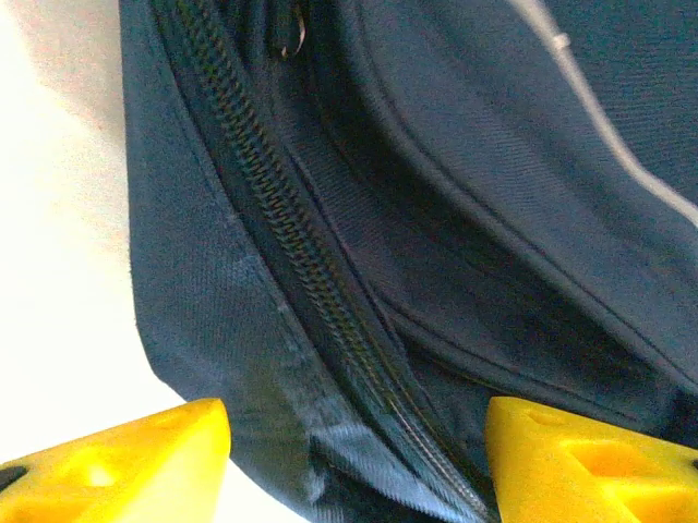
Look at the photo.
Operator: Quick one: lateral offset from the jaws to the bag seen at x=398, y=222 in centimeters?
Robot: 1.1 cm right.
Operator: The bag: how far in front of the fingers, along the direction the hand points in centimeters?
Robot: 3.7 cm.
Operator: Work out whether, in its camera frame, the gripper shifts up or down to point straight at the bag.
Robot: Up.
